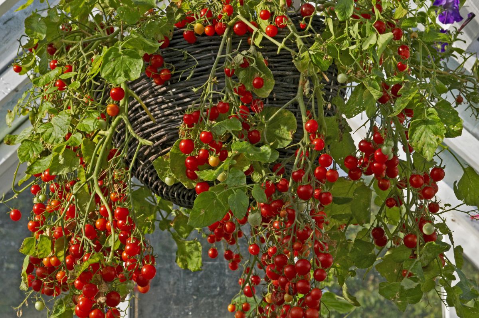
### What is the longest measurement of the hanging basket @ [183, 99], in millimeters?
I'd say 366 millimeters.

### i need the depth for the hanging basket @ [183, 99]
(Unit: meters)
That's 1.247 meters.

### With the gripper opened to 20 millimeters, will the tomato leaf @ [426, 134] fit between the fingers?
no

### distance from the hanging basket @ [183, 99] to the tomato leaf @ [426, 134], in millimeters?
The distance is about 377 millimeters.

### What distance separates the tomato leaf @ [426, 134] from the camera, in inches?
About 43.0 inches.

